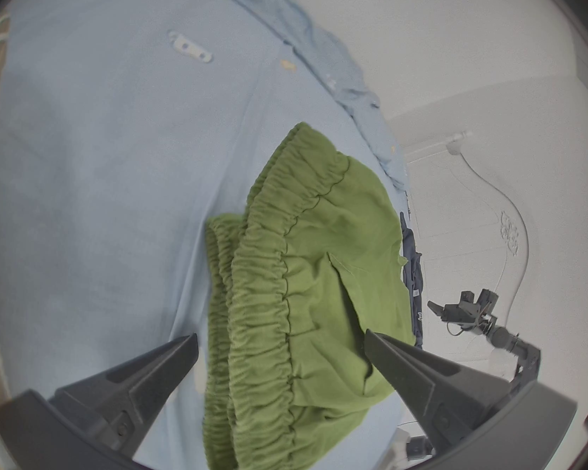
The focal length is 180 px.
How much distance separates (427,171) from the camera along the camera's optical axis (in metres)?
1.025

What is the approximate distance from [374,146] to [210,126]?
589mm

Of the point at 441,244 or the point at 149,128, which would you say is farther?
the point at 441,244

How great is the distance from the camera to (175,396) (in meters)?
0.059

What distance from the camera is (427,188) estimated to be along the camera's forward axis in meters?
1.002

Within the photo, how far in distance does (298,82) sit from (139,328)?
1.186 ft

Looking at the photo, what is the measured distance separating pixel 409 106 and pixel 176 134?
6.343 feet

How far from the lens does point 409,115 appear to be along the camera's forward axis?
1.309 metres

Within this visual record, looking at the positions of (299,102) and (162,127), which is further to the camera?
(299,102)

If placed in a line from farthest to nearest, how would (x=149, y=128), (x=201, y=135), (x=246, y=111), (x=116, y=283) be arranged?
1. (x=246, y=111)
2. (x=201, y=135)
3. (x=149, y=128)
4. (x=116, y=283)

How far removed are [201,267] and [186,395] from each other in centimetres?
7.0

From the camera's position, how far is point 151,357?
50mm

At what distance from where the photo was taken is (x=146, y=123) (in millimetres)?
78

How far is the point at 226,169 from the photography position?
0.118m

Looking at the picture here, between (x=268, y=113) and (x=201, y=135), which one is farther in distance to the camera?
(x=268, y=113)

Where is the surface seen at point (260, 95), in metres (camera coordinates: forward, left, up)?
(0.167, 0.034, 0.150)

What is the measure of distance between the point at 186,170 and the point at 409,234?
0.729 m

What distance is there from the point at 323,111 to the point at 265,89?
0.158 meters

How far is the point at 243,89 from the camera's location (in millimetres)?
148

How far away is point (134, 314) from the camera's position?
5.9cm

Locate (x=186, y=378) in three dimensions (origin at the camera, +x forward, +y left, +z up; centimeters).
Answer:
(6.6, 5.3, -7.1)

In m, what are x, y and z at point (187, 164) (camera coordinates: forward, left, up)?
(0.095, 0.063, 0.043)

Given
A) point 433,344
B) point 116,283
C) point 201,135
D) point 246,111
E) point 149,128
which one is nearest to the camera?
point 116,283
